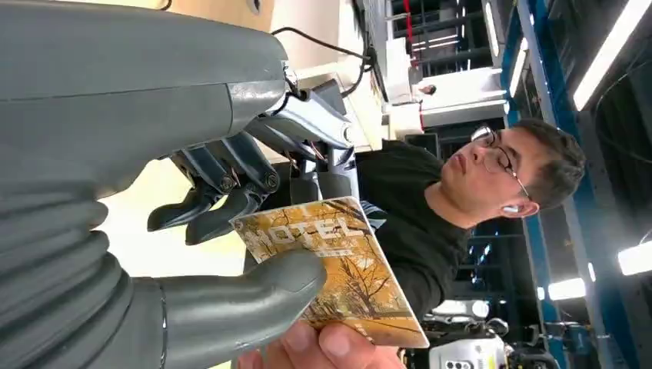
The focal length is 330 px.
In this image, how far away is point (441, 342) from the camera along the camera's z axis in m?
1.767

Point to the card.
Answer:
(334, 265)

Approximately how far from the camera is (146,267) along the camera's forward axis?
404mm
